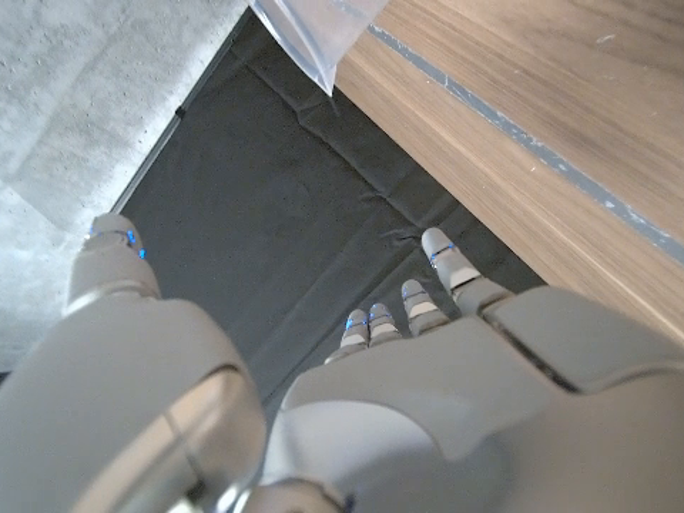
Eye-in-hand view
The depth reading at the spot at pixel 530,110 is 22 cm.
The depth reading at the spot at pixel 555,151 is 22 cm.
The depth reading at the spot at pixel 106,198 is 100 cm.
